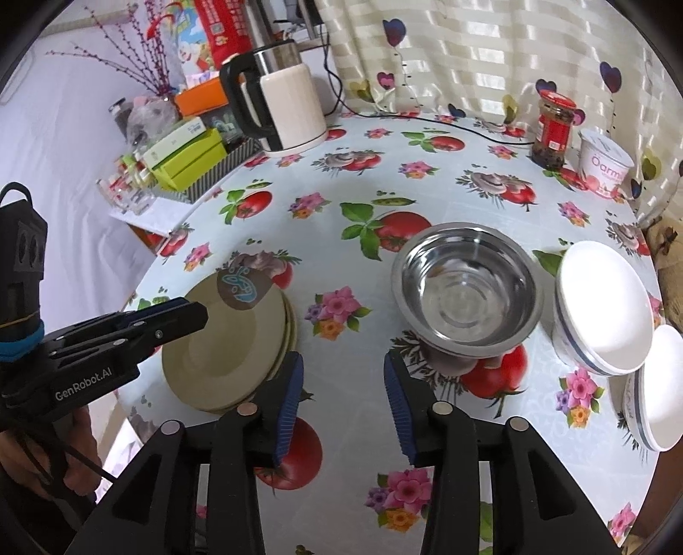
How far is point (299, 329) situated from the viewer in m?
0.242

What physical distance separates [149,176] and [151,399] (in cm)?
70.1

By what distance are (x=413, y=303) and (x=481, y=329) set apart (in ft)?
0.218

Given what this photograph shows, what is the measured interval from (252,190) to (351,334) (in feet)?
1.077

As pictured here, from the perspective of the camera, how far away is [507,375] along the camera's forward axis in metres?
0.173

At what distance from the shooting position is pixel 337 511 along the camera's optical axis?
0.145m

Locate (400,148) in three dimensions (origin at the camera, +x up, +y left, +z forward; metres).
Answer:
(0.244, -0.102, 0.397)

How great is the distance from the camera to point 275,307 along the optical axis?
0.223m

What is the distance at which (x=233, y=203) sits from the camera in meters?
0.406

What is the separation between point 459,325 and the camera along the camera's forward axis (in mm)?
209

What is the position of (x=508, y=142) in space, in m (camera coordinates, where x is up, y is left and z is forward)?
(0.269, -0.303, 0.349)

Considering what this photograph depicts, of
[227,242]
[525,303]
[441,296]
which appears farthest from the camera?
[227,242]

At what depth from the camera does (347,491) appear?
154 mm

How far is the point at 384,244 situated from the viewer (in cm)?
27.8

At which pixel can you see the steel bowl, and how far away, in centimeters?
(465,290), 22.5 centimeters

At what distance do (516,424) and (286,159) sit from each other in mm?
521

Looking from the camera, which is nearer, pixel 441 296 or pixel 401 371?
pixel 401 371

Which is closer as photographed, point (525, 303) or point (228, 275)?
point (525, 303)
